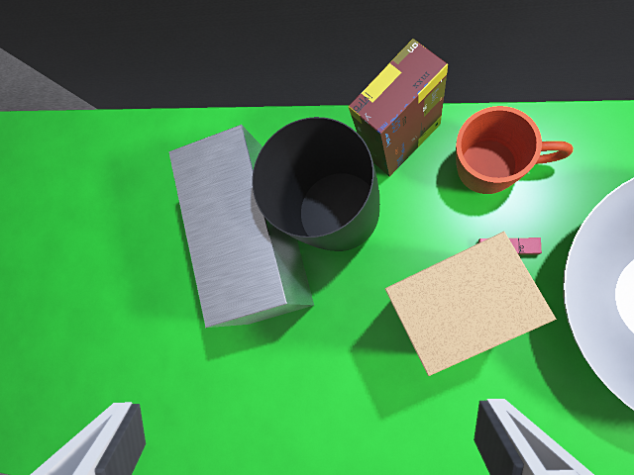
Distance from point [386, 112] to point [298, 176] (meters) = 0.144
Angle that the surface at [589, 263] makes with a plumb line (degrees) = 49
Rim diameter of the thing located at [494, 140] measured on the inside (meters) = 0.072
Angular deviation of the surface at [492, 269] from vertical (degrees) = 90
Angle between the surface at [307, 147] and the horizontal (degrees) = 88
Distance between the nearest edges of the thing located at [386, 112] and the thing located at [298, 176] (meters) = 0.016
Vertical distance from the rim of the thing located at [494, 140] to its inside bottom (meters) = 0.068
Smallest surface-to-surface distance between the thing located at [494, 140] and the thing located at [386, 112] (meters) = 0.035
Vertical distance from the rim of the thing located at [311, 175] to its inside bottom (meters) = 0.148
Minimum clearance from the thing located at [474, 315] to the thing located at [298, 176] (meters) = 0.065
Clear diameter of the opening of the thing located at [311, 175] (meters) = 0.111
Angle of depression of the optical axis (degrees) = 74
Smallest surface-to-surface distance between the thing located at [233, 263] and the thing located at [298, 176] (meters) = 0.004
